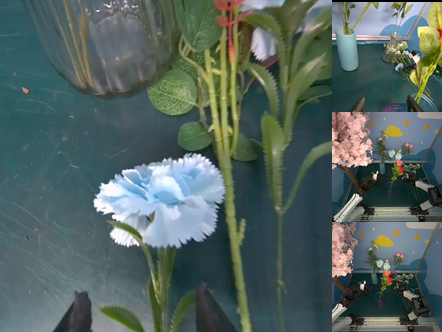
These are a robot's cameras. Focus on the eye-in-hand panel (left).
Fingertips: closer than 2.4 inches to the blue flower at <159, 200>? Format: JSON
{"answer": true}

